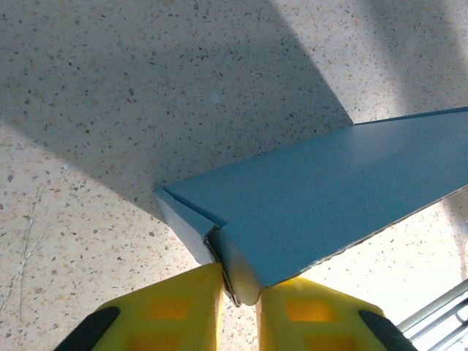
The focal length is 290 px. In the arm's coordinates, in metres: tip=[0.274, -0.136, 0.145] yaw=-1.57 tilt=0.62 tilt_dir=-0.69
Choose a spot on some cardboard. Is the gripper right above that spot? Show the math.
Cardboard: at (272, 213)
Going straight down, the gripper lands at: (237, 279)
Error right in the image ~ 0.012 m
Error up in the image ~ 0.021 m
Image right, in the arm's axes = (cos(yaw), sin(yaw)) = (cos(-1.57), sin(-1.57)) = (0.001, -1.000)
Image up, in the arm's axes = (-sin(yaw), cos(yaw)) = (1.000, 0.001)
Move = error right * image right + error up * image up = 0.012 * (0.001, -1.000) + 0.021 * (1.000, 0.001) = (0.021, -0.012) m
New position = tip + move = (0.274, -0.136) + (0.021, -0.012) = (0.295, -0.148) m
Length of the move = sqrt(0.021**2 + (-0.012)**2) = 0.024 m
Lined up (within 0.02 m)? 0.024 >= 0.02, so no
